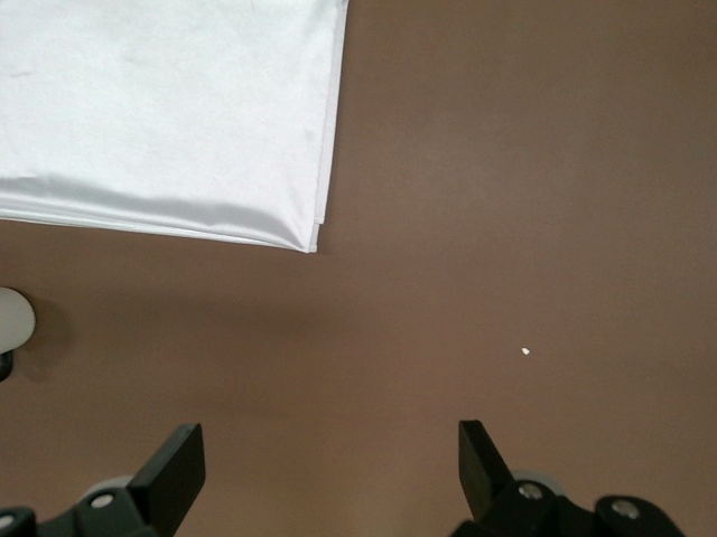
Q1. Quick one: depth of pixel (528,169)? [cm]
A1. 54.8 cm from the camera.

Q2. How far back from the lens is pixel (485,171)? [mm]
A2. Somewhere near 549 mm.

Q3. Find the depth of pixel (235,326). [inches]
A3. Approximately 22.8 in.

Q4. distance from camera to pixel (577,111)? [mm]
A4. That's 537 mm.

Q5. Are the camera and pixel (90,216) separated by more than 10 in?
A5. yes

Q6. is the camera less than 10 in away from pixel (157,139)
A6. no

